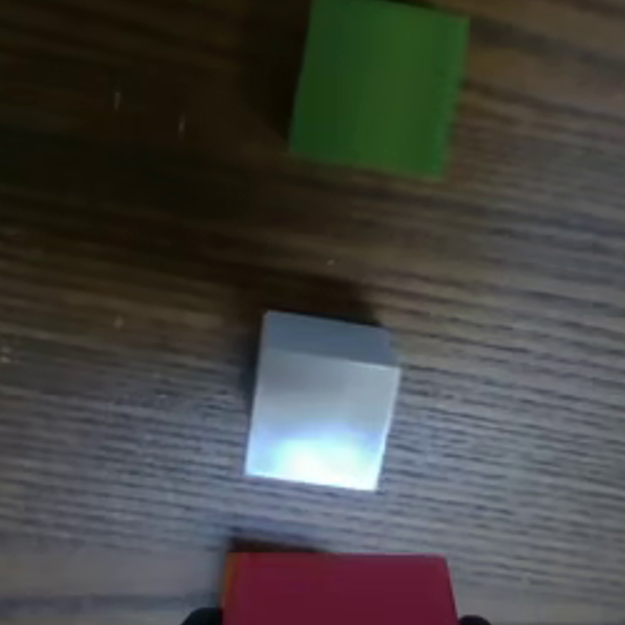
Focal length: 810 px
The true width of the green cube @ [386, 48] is 0.026 m.
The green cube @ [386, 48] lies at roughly 0.132 m from the camera.
